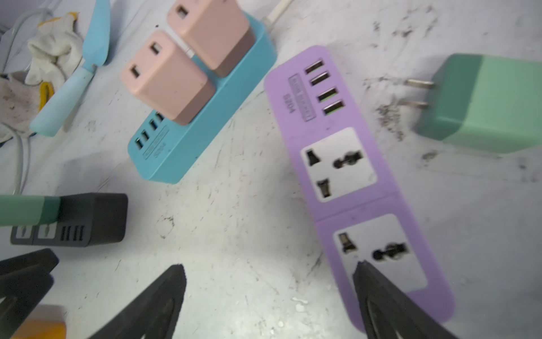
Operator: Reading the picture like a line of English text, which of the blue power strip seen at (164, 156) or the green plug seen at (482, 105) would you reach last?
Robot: The green plug.
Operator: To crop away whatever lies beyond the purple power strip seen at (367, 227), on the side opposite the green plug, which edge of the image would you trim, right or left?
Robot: Left.
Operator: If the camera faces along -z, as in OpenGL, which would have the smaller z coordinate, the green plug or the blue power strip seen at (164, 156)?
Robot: The blue power strip.
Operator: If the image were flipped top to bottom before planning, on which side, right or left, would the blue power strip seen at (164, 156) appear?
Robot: Left.
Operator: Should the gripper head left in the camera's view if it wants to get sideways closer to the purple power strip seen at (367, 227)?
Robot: No.
